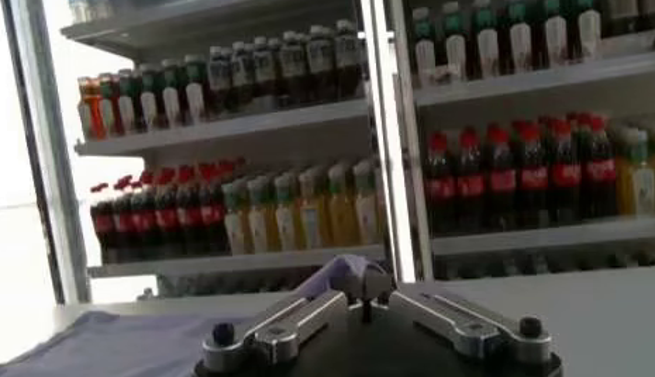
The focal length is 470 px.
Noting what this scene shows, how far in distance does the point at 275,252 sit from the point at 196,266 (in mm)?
231

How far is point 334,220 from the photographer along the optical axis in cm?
119.1

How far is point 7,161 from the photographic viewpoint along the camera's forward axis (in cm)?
223.3

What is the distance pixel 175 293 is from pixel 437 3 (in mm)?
1176

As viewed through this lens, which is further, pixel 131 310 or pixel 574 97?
pixel 574 97

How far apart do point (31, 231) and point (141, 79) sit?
135.2 cm

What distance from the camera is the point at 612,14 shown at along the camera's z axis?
0.988 m

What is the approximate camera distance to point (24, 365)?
54.5 cm

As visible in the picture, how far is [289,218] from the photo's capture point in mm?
1213

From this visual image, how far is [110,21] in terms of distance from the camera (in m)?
1.343

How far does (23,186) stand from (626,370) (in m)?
2.497

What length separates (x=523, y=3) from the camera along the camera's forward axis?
104.2 centimetres

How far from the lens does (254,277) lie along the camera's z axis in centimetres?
149.5

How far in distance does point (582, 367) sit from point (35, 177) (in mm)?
1382

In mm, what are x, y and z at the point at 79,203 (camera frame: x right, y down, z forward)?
(-1111, 66, 2148)

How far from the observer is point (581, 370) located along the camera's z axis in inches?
14.37

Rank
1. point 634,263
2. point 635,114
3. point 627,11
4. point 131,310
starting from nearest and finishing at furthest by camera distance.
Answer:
1. point 131,310
2. point 627,11
3. point 634,263
4. point 635,114

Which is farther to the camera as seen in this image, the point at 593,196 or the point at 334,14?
the point at 334,14

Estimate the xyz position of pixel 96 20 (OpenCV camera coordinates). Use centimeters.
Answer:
(-66.2, -48.3, 136.0)

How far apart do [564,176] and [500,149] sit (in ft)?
0.490

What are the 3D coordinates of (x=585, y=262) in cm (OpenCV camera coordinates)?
(66.8, 19.2, 117.5)

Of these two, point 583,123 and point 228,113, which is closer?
point 583,123

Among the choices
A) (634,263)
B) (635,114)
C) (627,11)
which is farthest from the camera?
(635,114)
